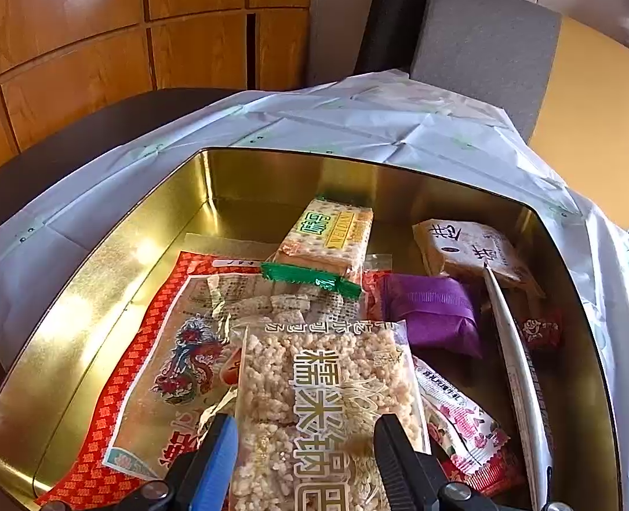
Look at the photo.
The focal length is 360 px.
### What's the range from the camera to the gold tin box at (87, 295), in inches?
6.7 inches

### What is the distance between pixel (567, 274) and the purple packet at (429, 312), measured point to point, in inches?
4.1 inches

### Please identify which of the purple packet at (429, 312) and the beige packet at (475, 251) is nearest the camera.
the purple packet

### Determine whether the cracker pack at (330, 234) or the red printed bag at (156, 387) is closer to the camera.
the red printed bag

